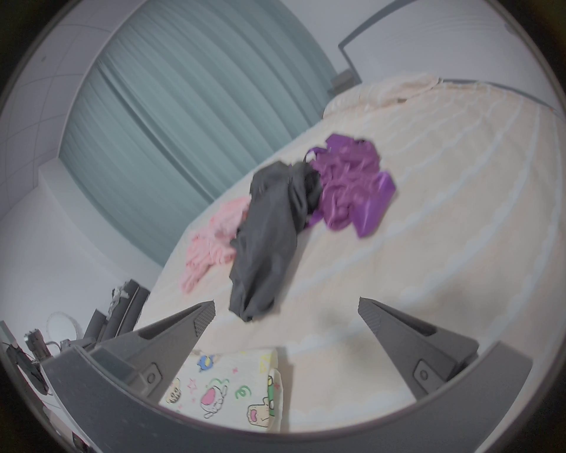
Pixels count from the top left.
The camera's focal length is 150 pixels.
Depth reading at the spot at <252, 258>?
7.5 inches.
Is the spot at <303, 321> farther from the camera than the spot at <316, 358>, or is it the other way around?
The spot at <303, 321>.
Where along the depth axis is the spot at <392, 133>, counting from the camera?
11.9 inches.
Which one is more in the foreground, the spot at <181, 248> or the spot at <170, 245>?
The spot at <181, 248>.
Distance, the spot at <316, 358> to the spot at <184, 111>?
69.6 inches.
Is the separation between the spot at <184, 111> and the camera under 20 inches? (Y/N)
N.
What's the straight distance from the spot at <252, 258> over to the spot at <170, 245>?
92.1 inches.
